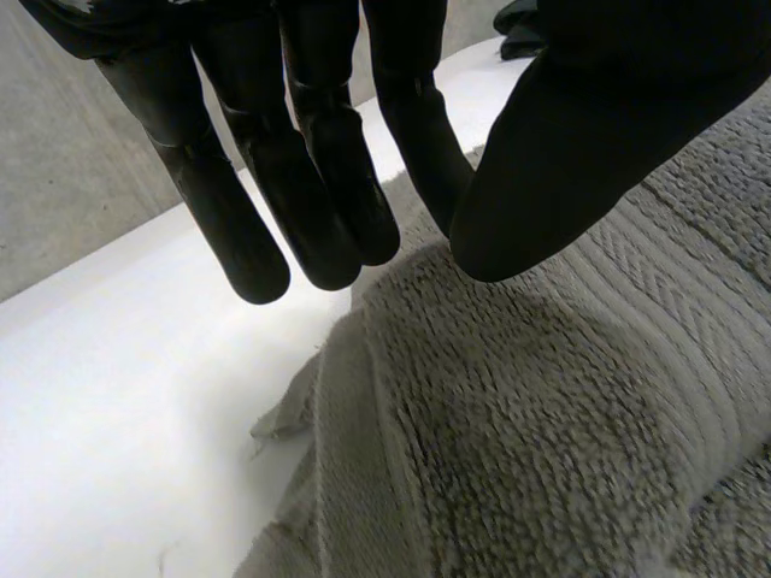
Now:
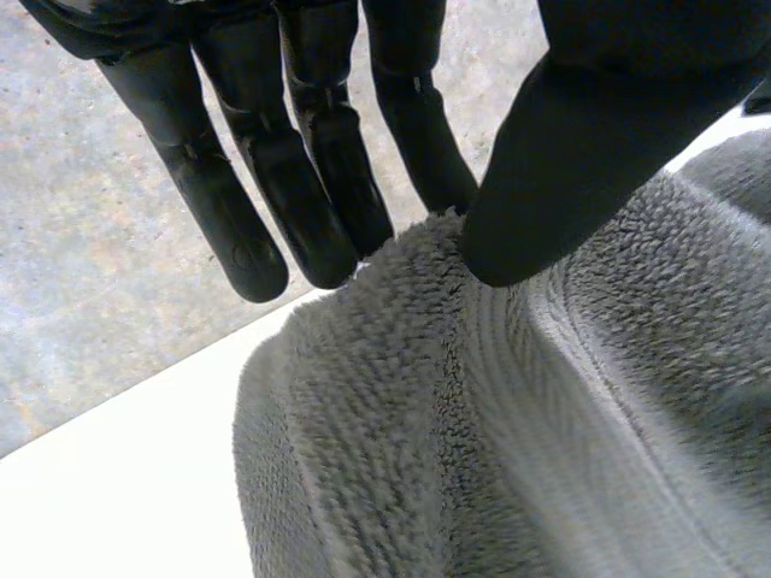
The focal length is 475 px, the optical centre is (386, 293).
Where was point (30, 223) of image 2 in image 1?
out of view
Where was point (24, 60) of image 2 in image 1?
out of view
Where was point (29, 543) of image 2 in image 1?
out of view
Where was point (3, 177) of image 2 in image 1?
out of view
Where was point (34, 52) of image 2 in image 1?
out of view
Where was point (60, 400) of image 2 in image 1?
out of view
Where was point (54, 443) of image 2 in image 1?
out of view
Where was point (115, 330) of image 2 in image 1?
out of view
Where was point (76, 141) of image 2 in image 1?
out of view
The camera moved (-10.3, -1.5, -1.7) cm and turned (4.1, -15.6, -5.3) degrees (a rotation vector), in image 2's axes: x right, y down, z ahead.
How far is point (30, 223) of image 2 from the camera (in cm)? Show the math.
Same point in image 1: out of view, so can't triangulate
Depth ≈ 51.5 cm
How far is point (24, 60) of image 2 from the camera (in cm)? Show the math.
Same point in image 1: out of view, so can't triangulate
Depth ≈ 48.8 cm
